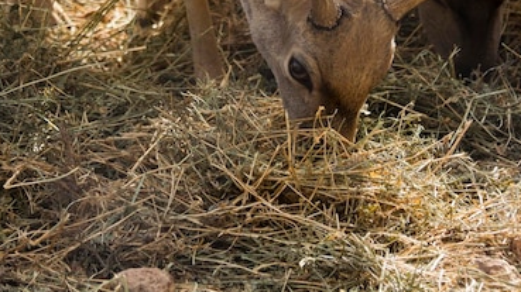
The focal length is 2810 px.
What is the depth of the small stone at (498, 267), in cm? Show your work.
Opposite edges: (475, 263), (516, 270)
Physical span ≈ 15.3 cm
Apparent span = sqrt((516 - 475)^2 + (270 - 263)^2) = 42 px
Depth = focal length * physical span / apparent span = 2810 * 15.3 / 42 = 1023.6 cm
